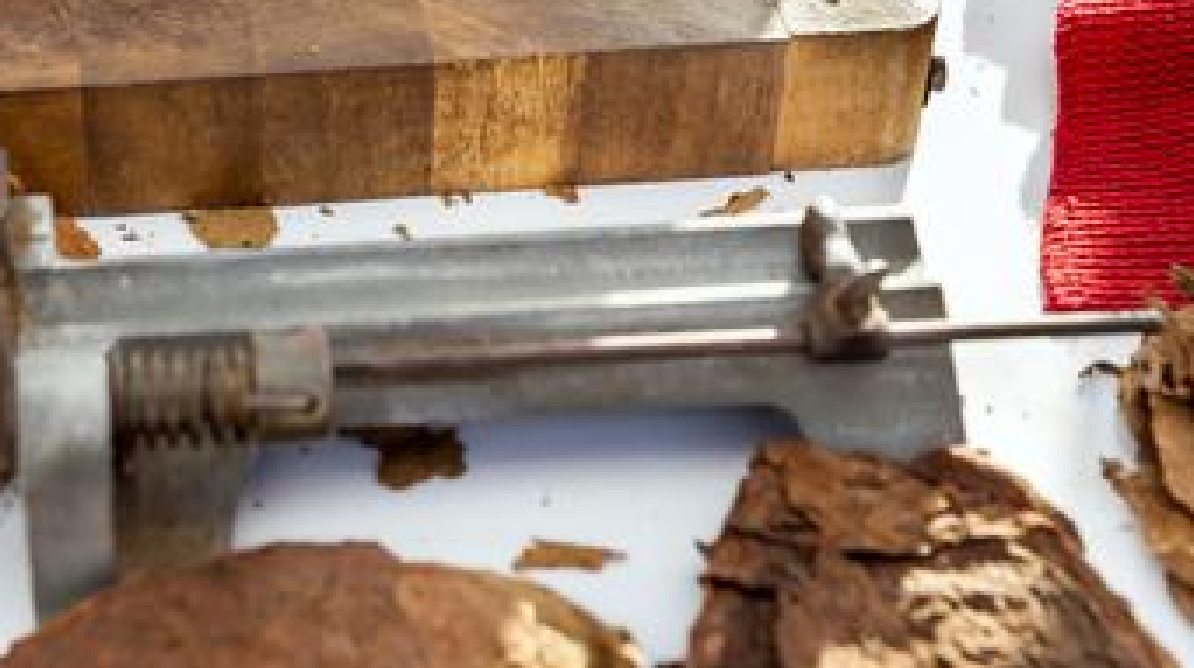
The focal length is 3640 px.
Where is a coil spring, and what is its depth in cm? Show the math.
Location: (183, 393)
Edges: (110, 400), (253, 382)
Span in pixels = sqrt((253 - 110)^2 + (400 - 382)^2) = 144 px
Real span: about 4.0 cm
Distance = focal length * real span / span in pixels = 3640 * 4.0 / 144 = 101.1 cm
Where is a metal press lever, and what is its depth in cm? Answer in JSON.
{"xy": [341, 330], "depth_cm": 103.1}
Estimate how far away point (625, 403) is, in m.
1.041
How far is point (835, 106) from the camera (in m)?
1.146
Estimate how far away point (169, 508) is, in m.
1.016
